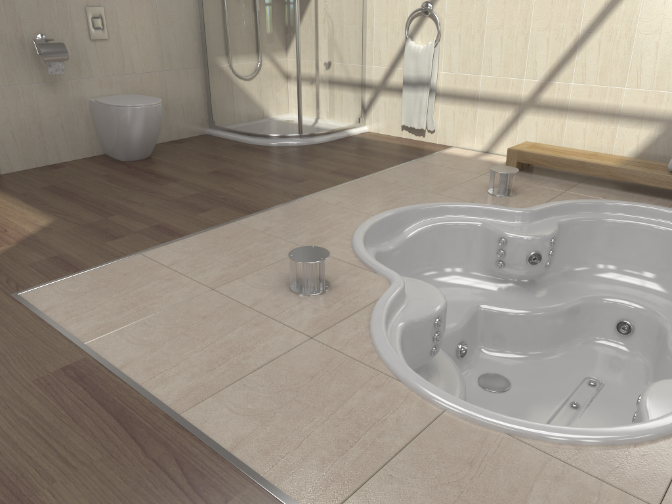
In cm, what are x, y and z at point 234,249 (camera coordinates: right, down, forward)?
(-43, -1, 247)

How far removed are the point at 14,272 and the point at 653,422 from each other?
2223 mm

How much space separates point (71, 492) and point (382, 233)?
1842 millimetres

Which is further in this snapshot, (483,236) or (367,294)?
(483,236)

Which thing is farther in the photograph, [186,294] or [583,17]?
[583,17]

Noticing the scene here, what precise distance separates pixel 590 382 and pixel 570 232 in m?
0.76

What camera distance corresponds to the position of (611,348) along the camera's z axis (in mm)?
2908

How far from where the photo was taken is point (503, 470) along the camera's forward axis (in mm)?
1304

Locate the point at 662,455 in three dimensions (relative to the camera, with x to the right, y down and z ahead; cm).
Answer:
(75, 47, 135)

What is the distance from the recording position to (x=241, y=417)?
1.47 metres

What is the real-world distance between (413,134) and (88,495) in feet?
11.8

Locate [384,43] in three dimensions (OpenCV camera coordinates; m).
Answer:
(0.35, -1.53, 4.28)

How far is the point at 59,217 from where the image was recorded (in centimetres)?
283

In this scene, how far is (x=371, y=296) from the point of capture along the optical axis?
6.80ft

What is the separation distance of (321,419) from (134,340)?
697 mm

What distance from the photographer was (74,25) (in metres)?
3.62

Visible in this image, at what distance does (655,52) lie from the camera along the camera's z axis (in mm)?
3146

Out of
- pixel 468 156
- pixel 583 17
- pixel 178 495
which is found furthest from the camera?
pixel 468 156

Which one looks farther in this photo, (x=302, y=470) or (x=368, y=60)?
(x=368, y=60)

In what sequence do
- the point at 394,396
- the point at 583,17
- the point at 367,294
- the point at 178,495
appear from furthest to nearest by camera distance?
the point at 583,17, the point at 367,294, the point at 394,396, the point at 178,495

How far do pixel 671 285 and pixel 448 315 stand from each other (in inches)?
44.7

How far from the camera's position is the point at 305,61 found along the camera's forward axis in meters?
4.03

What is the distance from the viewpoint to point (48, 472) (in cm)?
130
